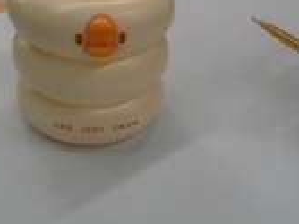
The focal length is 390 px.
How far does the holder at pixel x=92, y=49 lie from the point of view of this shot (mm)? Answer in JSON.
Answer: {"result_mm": 201}
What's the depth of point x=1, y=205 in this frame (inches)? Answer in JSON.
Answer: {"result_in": 8.6}
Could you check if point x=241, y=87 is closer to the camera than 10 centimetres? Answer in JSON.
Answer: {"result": false}
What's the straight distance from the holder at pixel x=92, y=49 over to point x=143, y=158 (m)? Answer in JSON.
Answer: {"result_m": 0.089}
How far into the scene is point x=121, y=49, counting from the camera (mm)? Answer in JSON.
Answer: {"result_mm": 209}
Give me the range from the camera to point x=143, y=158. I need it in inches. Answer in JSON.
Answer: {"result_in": 10.1}
